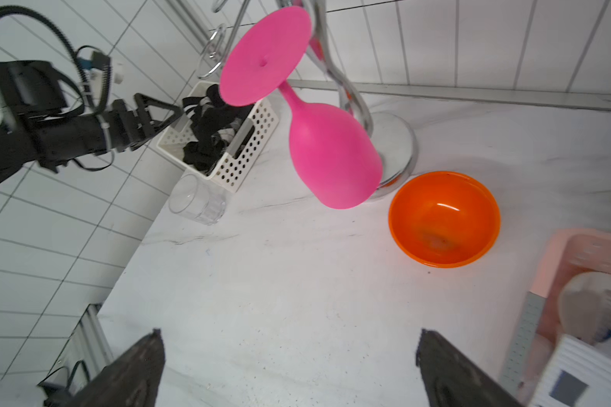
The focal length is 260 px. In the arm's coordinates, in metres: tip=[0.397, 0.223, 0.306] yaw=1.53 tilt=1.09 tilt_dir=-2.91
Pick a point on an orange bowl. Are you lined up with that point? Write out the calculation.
Orange bowl: at (444, 212)
Spot straight below the gripper: (397, 367)
Error right in the picture ≈ 0.095 m
Error up in the picture ≈ 0.160 m
Picture right, in the arm's axes = (cos(yaw), sin(yaw)) = (cos(1.53), sin(1.53)) = (0.041, 0.999)
Picture up, in the arm's axes = (-sin(yaw), cos(yaw)) = (-0.999, 0.041)
Move = error right × picture right + error up × picture up = 0.095 × (0.041, 0.999) + 0.160 × (-0.999, 0.041) = (-0.156, 0.101) m
New position = tip + move = (0.397, 0.223) + (-0.156, 0.101) = (0.241, 0.324) m
Length of the move = √((-0.156)² + 0.101²) = 0.186 m
Lined up (within 0.02 m)? 0.186 ≥ 0.02, so no
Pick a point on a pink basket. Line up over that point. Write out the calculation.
Pink basket: at (581, 250)
Spot straight below the gripper: (397, 367)
Error right in the picture ≈ 0.182 m
Error up in the picture ≈ 0.082 m
Picture right, in the arm's axes = (cos(yaw), sin(yaw)) = (cos(1.53), sin(1.53)) = (0.041, 0.999)
Picture up, in the arm's axes = (-sin(yaw), cos(yaw)) = (-0.999, 0.041)
Move = error right × picture right + error up × picture up = 0.182 × (0.041, 0.999) + 0.082 × (-0.999, 0.041) = (-0.074, 0.185) m
New position = tip + move = (0.397, 0.223) + (-0.074, 0.185) = (0.323, 0.408) m
Length of the move = √((-0.074)² + 0.185²) = 0.199 m
Already lined up (within 0.02 m)? 0.199 ≥ 0.02, so no
